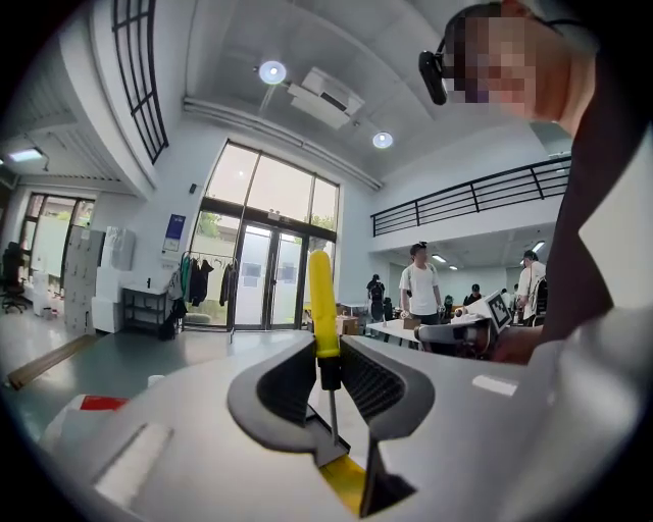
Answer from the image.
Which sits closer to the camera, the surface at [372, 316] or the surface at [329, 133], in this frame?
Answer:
When the surface at [372, 316] and the surface at [329, 133] are compared by distance to the camera, the closer is the surface at [372, 316].
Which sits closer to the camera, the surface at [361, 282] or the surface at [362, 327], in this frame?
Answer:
When the surface at [361, 282] and the surface at [362, 327] are compared by distance to the camera, the closer is the surface at [362, 327].
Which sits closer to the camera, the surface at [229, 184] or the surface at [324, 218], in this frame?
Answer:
When the surface at [229, 184] and the surface at [324, 218] are compared by distance to the camera, the closer is the surface at [229, 184].
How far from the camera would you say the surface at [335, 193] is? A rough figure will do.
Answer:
The scene depth at the surface at [335, 193] is 4.9 metres.
